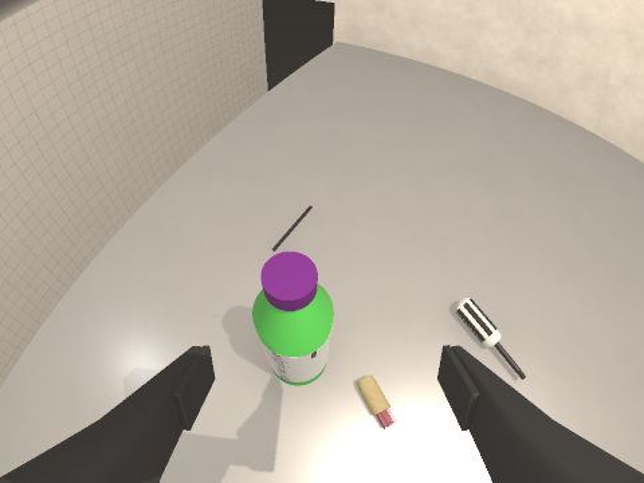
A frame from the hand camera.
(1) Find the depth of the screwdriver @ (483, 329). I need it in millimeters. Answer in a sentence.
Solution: That's 296 millimeters.
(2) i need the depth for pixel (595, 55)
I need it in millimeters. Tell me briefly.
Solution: About 467 millimeters from the camera.
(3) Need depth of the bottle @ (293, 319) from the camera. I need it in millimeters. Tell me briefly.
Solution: Somewhere near 185 millimeters.
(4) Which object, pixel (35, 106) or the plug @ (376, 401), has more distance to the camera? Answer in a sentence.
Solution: That would be pixel (35, 106).
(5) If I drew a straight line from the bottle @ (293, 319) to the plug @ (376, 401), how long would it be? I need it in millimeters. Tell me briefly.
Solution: Around 136 millimeters, point to point.
